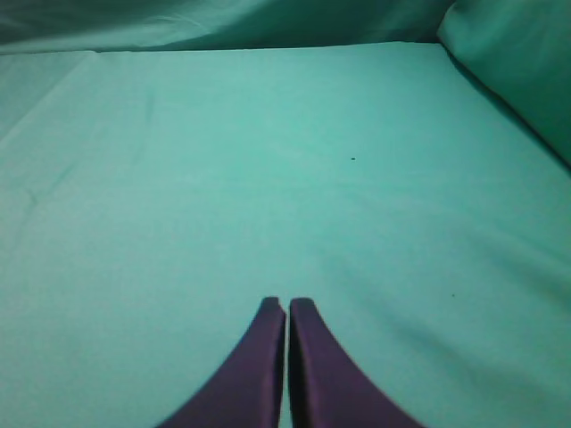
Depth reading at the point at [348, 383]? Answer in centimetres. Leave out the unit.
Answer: 7.3
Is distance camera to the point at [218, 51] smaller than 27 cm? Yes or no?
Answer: No.
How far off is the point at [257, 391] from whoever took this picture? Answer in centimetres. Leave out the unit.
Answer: 7.1
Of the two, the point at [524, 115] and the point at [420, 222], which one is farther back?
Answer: point at [524, 115]
